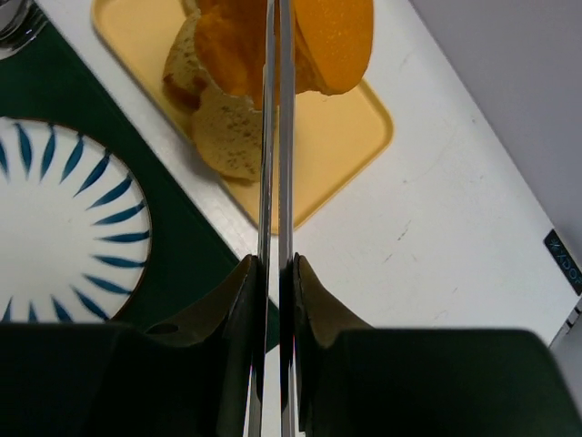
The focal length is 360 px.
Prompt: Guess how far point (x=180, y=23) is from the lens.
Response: ~37.5 centimetres

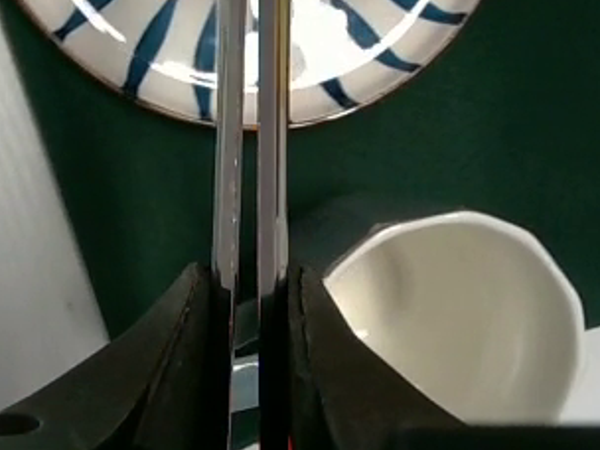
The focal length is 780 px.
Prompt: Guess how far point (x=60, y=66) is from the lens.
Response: ~28.6 centimetres

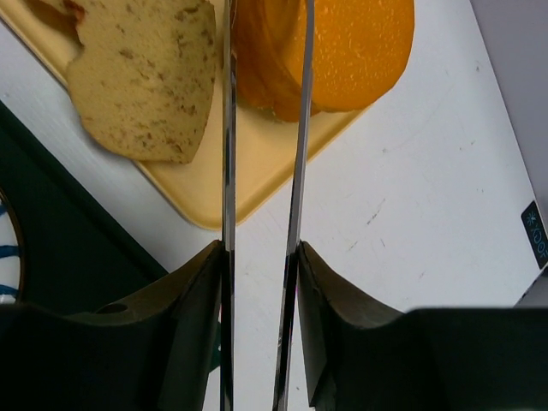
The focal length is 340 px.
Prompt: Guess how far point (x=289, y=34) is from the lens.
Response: ~18.7 centimetres

